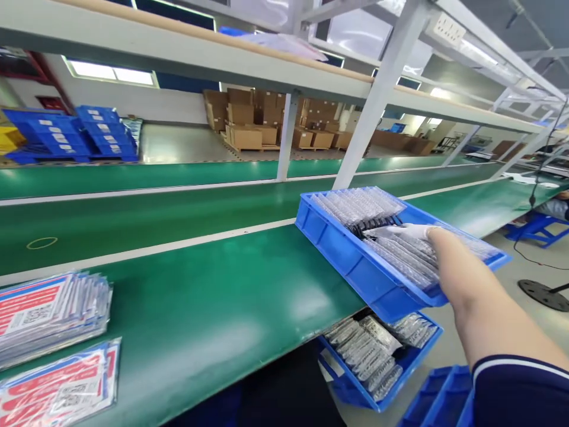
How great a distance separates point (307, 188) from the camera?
1196mm

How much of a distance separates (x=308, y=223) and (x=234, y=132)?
11.818 feet

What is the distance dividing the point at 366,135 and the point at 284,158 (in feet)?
1.578

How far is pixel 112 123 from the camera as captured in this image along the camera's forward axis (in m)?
2.367

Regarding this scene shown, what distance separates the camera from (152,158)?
3086mm

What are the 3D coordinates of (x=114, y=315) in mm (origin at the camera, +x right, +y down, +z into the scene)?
(-400, 321, 469)

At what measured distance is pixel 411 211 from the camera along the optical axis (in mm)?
610

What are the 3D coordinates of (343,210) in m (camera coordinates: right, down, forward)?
(0.175, -0.011, 0.537)

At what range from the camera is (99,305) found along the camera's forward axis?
0.365 meters

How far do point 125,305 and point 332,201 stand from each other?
2.101ft

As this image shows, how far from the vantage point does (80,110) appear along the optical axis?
2.264 metres

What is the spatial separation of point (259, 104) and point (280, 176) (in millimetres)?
4719

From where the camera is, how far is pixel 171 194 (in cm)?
86.6

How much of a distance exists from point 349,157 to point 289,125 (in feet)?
1.374

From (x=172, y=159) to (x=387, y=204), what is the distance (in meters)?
3.094

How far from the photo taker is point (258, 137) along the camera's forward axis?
349.1cm

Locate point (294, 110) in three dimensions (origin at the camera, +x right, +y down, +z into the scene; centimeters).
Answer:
(4.4, -57.3, 79.0)

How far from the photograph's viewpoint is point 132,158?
111.45 inches
